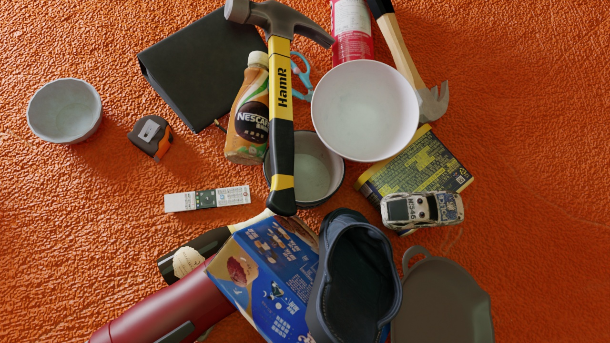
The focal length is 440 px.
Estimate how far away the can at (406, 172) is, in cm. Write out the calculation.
Edges: (377, 210), (450, 152)
Physical size ≈ 13.6 cm
Apparent size = √((450 − 377)² + (210 − 152)²) = 93 px
Distance = focal length × physical size ÷ apparent size = 440 × 13.6 ÷ 93 = 64.3 cm
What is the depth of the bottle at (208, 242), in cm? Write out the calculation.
Edges: (162, 277), (265, 208)
Physical size ≈ 17.2 cm
Apparent size = √((265 − 162)² + (277 − 208)²) = 124 px
Distance = focal length × physical size ÷ apparent size = 440 × 17.2 ÷ 124 = 61.0 cm
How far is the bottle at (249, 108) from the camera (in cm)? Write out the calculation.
Edges: (260, 51), (243, 164)
Physical size ≈ 16.8 cm
Apparent size = √((260 − 243)² + (164 − 51)²) = 114 px
Distance = focal length × physical size ÷ apparent size = 440 × 16.8 ÷ 114 = 64.8 cm
